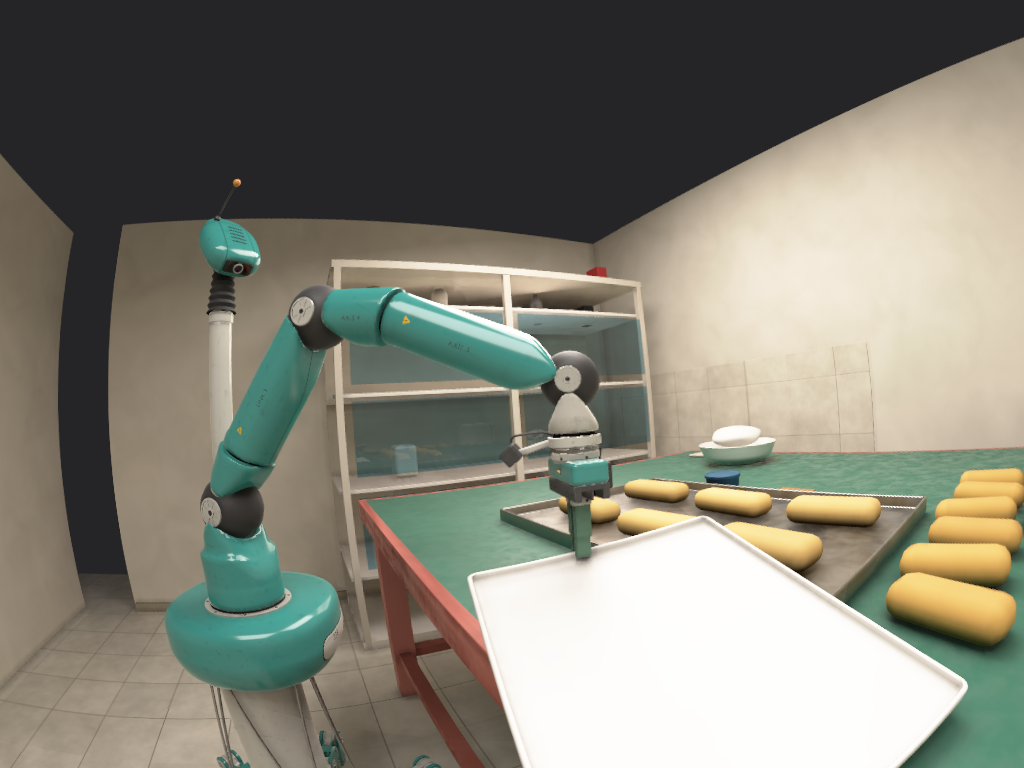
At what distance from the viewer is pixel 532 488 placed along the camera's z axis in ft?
5.827

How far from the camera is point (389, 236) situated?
9.803ft

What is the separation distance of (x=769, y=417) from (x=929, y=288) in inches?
46.14

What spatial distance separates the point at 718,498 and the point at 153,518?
9.874 feet

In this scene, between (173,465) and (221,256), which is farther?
(173,465)

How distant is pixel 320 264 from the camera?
2762mm

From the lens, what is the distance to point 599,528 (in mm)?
1054

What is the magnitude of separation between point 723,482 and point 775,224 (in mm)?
1723

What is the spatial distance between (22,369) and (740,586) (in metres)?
3.213

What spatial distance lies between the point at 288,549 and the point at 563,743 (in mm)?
2765

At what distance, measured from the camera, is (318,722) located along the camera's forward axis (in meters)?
1.295

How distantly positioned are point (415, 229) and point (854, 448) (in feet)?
10.083

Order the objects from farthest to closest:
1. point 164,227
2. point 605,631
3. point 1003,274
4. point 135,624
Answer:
point 164,227, point 135,624, point 1003,274, point 605,631

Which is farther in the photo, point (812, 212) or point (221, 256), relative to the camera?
point (812, 212)

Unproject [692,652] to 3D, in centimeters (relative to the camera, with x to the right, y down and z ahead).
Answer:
(17.5, 26.0, 36.4)

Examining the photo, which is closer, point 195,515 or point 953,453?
point 953,453

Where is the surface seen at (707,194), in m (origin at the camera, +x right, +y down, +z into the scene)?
(1.274, -1.235, 2.599)

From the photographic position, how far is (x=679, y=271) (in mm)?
2901

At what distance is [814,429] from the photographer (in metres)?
2.039

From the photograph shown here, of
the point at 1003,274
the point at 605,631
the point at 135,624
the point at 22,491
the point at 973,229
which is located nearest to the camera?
the point at 605,631

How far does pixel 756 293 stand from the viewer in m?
2.353

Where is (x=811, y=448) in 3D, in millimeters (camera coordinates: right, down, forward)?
(1605, 346, 2055)

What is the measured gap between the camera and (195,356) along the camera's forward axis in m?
2.356
